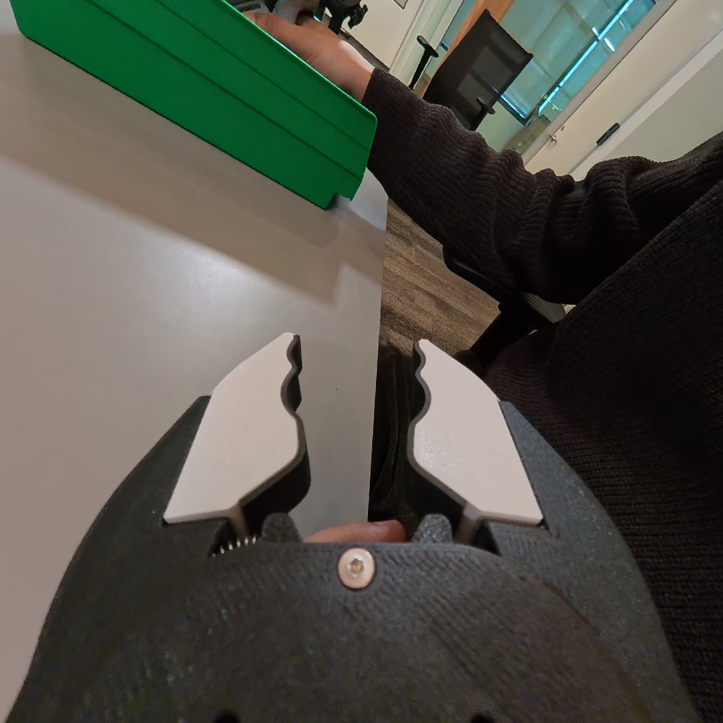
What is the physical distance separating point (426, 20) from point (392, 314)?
556.5cm

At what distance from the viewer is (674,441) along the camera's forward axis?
0.622 feet

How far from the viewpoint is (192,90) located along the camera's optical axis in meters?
0.259

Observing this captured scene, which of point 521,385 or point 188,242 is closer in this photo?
point 188,242

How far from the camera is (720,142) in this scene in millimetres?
241

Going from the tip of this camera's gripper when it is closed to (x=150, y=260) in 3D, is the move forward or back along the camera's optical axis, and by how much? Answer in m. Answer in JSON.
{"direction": "forward", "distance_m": 0.048}

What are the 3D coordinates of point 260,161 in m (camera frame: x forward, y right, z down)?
(0.301, -0.100, -0.199)

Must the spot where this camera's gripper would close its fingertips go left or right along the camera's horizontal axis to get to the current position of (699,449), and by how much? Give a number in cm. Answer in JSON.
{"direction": "right", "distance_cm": 20.1}

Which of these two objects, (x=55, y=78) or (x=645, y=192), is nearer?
(x=55, y=78)

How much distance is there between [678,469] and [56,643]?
0.905ft

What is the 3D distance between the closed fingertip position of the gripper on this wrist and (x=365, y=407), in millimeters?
87

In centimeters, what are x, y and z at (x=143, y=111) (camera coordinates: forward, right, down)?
(26.7, -19.2, -22.0)

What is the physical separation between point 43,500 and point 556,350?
0.352 m

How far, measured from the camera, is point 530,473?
0.230 feet

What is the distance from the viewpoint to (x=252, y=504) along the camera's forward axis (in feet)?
0.209

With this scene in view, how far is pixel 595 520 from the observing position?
0.061 metres

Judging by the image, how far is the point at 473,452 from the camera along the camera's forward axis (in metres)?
0.075

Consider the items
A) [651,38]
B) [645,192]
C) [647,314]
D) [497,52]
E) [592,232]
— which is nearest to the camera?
[647,314]

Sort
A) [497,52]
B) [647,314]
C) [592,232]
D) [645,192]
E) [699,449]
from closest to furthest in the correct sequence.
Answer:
1. [699,449]
2. [647,314]
3. [645,192]
4. [592,232]
5. [497,52]

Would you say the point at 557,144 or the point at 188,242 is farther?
the point at 557,144

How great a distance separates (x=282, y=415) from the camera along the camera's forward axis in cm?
8.6

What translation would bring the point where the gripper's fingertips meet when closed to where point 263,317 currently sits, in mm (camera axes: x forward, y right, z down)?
(71, -68, -22)

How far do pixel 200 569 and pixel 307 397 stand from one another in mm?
150

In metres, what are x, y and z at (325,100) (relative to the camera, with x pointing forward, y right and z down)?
(0.257, -0.030, -0.221)

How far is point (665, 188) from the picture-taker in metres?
0.265

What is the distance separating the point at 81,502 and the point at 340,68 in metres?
0.416

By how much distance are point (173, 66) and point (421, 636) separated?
0.380 meters
